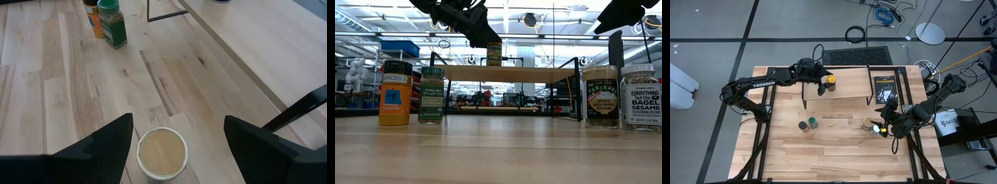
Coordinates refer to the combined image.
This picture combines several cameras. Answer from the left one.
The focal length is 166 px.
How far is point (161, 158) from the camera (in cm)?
18.4
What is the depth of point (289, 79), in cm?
20.3
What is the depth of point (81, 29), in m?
0.458
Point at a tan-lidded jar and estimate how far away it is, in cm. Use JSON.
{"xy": [161, 151], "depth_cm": 18.7}
